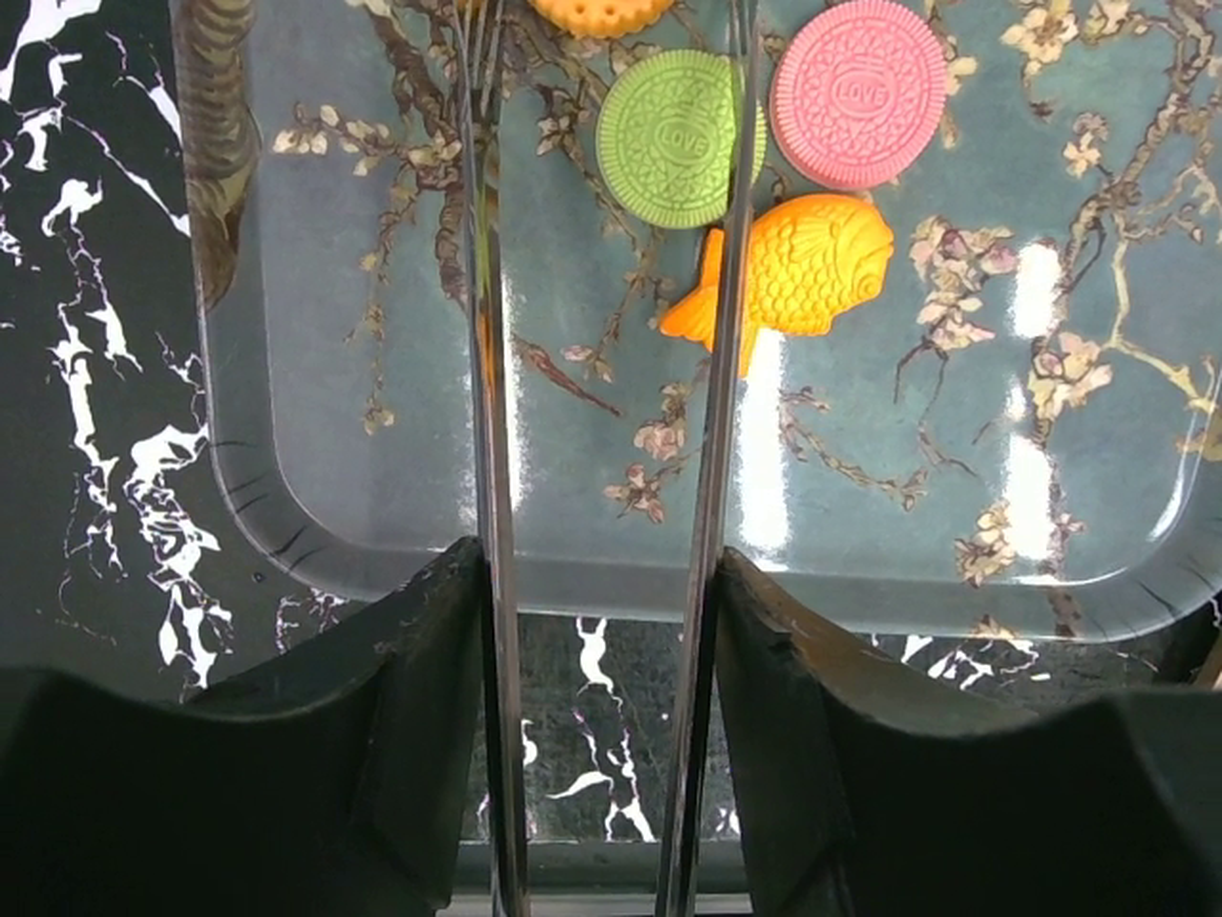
If the green disc at 673,140 tows the pink disc at 858,92 behind it, which way is the pair heading in the image, right or left?
Answer:
Left
If we keep only the pixel columns to the right of the green disc at 673,140's center, is the pink disc at 858,92's center kept?
Answer:
Yes
